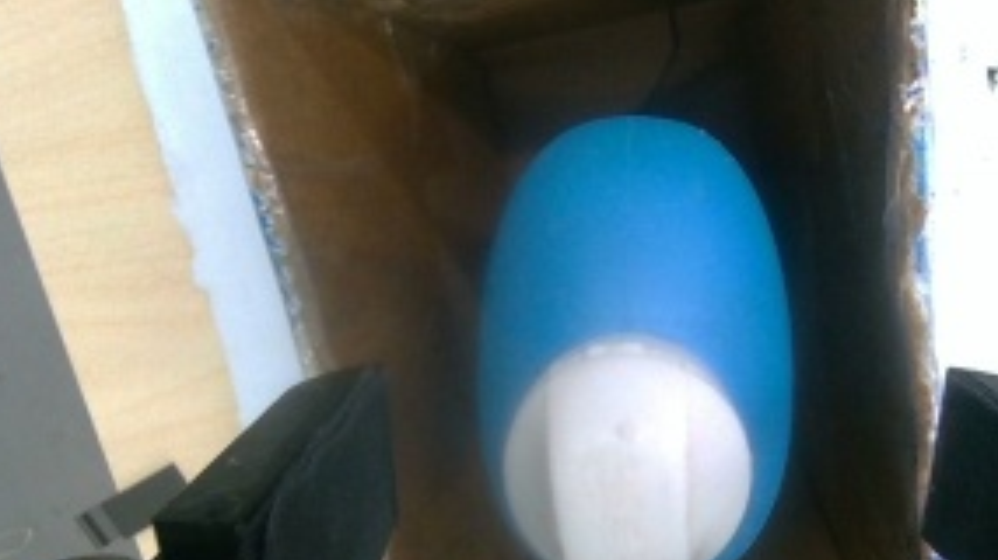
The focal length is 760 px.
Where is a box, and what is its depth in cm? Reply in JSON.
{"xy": [418, 50], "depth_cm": 19.5}
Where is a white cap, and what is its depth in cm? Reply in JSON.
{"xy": [628, 446], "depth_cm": 9.1}
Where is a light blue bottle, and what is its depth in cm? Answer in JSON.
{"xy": [632, 302], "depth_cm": 10.8}
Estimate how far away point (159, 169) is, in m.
0.300
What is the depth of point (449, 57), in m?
0.222
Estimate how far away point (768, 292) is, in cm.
12.3
